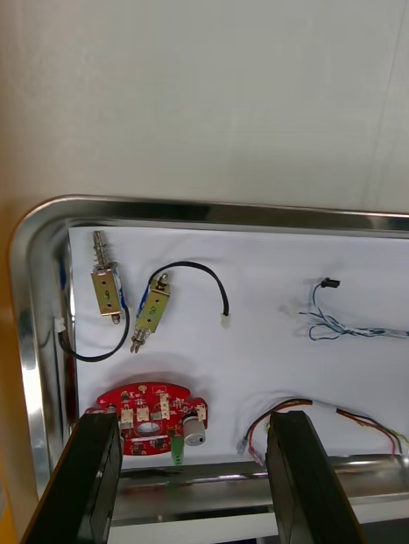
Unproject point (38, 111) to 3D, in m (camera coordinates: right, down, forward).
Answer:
(-0.090, -0.086, 0.179)

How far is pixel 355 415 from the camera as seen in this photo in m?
0.307

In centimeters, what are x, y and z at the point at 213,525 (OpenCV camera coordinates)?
(0.8, 24.8, 34.1)

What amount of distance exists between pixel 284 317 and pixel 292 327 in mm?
12

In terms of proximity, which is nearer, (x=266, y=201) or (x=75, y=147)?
(x=75, y=147)

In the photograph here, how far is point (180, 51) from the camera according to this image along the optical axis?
180 mm

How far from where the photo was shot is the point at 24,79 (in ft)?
0.565

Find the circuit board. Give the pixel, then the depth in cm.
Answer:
(148,414), 24.9 cm

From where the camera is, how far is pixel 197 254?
22.4 cm

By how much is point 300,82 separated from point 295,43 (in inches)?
0.81

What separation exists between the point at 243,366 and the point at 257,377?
1.7 cm

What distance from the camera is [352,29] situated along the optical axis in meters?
0.190

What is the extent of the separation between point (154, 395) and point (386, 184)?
0.215 metres

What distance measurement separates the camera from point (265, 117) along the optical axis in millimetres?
201

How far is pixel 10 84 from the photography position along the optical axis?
0.564 feet

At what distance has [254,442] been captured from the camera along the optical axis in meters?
0.299

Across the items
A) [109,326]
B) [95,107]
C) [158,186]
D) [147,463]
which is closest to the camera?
[95,107]

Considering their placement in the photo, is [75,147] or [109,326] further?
[109,326]
